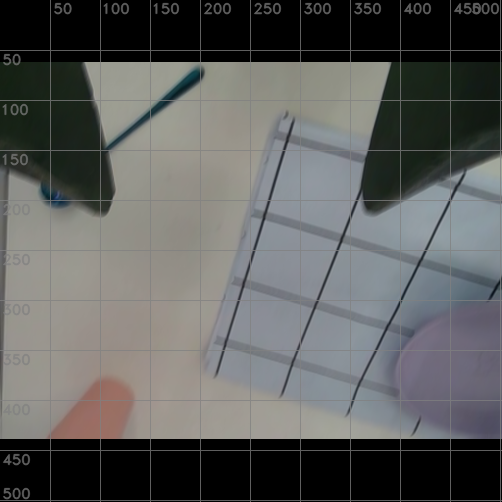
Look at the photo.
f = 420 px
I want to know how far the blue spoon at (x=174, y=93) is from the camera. 392 millimetres
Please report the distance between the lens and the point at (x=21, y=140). 84 millimetres
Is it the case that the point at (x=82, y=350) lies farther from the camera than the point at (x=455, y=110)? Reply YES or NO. YES
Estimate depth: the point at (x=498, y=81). 74 millimetres
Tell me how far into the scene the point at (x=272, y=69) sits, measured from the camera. 378 millimetres
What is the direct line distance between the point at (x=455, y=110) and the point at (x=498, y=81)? 14 millimetres
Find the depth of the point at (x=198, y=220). 441 millimetres
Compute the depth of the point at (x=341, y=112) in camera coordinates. 385 millimetres
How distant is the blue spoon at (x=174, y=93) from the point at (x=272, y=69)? 94 millimetres
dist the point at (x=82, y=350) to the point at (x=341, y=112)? 420 millimetres
